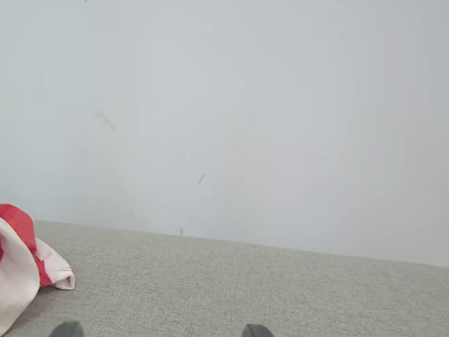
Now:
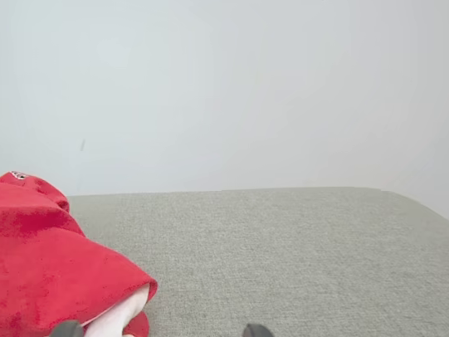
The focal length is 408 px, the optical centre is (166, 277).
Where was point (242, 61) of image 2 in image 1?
[391, 114]
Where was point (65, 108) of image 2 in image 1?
[190, 138]
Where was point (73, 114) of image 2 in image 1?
[197, 145]
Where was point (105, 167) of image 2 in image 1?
[218, 202]
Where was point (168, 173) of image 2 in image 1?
[283, 218]
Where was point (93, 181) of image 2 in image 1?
[202, 214]
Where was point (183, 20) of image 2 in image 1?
[334, 64]
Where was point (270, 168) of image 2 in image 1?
[397, 231]
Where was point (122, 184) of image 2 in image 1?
[231, 222]
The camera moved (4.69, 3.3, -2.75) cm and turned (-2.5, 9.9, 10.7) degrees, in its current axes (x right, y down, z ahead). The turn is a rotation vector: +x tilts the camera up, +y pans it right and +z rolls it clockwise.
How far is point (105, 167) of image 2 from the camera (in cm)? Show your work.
Match in image 1: (218, 202)
Lens distortion: small
With the camera's turn undone = (218, 202) rotated by (2.5, -9.9, -10.7) degrees = (131, 182)
Parallax in x = 131 − 105 = 26 px
Pixels from centre = 131 − 166 = -35 px
Depth = (focal length × move right − pixels from centre × move ahead) ÷ parallax = (408 × 4.69 − (-35) × (-2.75)) ÷ 26 = (1913.52 − 96.25) ÷ 26 = 1817.27 ÷ 26 = 69.9 cm
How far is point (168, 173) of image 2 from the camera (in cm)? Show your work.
Match in image 1: (283, 218)
Lens distortion: small
With the camera's turn undone = (283, 218) rotated by (2.5, -9.9, -10.7) degrees = (196, 188)
Parallax in x = 196 − 168 = 28 px
Pixels from centre = 196 − 166 = 30 px
Depth = (focal length × move right − pixels from centre × move ahead) ÷ parallax = (408 × 4.69 − 30 × (-2.75)) ÷ 28 = (1913.52 − (-82.5)) ÷ 28 = 1996.02 ÷ 28 = 71.3 cm
